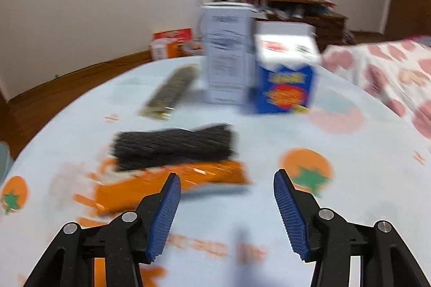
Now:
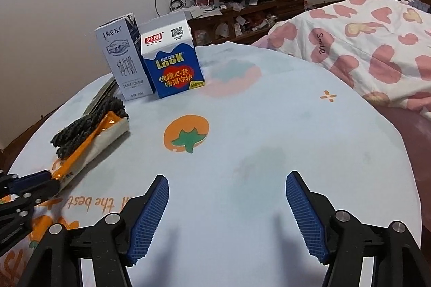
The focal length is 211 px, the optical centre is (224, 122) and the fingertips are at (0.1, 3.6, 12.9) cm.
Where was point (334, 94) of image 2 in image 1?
[423, 157]
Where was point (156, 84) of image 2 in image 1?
[258, 97]
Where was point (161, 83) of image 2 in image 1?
[263, 97]
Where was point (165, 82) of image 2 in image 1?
[269, 97]
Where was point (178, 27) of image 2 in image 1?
[303, 43]
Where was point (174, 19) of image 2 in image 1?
[296, 32]
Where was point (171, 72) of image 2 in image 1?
[282, 89]
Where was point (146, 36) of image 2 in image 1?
[264, 39]
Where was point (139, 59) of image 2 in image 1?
[248, 63]
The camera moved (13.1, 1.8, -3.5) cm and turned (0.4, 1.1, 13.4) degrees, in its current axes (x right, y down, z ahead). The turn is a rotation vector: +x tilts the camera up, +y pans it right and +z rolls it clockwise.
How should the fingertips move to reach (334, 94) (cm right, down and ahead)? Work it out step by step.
Same point in image 1: (423, 157)
Lens distortion: too large to triangulate
Estimated depth: about 22.2 cm
Right of the camera: about 12.9 cm
Down from the camera: about -3.3 cm
Offset = (right, down, depth) - fingertips = (12.9, -3.3, 22.2) - (0.1, 3.6, 12.9) = (12.8, -6.9, 9.3) cm
Between the fingers? no
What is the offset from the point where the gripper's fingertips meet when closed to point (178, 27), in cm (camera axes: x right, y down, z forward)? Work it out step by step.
Same point in image 1: (303, 43)
Lens distortion: too large to triangulate
Estimated depth: about 26.7 cm
Right of the camera: about -6.5 cm
Down from the camera: about -13.2 cm
Offset = (right, down, depth) - fingertips = (-6.5, -13.2, 26.7) - (0.1, 3.6, 12.9) = (-6.6, -16.8, 13.8) cm
Between the fingers? no
